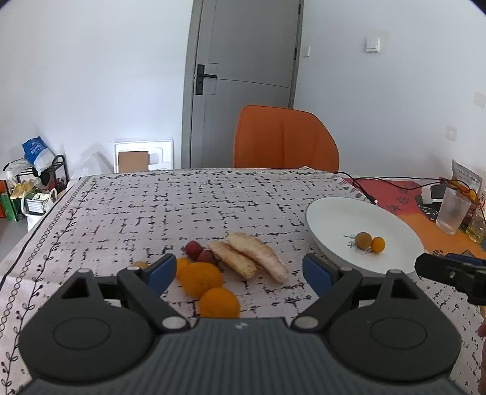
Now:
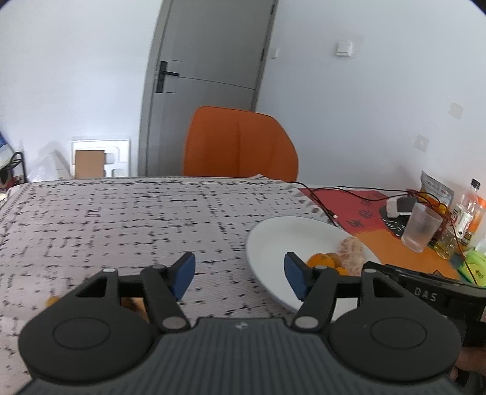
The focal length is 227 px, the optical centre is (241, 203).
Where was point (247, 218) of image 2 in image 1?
[301, 201]
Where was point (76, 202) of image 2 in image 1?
[142, 189]
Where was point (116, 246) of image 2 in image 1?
[190, 222]
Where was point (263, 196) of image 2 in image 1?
[312, 183]
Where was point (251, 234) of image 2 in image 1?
[307, 212]
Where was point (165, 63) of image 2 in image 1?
[203, 66]
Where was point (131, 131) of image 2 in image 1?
[173, 132]
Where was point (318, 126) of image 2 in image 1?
[355, 121]
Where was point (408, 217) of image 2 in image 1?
[440, 203]
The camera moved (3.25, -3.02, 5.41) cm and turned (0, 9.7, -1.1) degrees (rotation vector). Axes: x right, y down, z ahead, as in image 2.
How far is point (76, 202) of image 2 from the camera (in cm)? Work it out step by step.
Same point in image 1: (142, 189)
Lens distortion: too large to triangulate
Depth by eye ≈ 33.1 cm
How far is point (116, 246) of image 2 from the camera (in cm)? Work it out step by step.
Same point in image 1: (190, 222)
Lens distortion: too large to triangulate
Depth by eye ≈ 26.4 cm
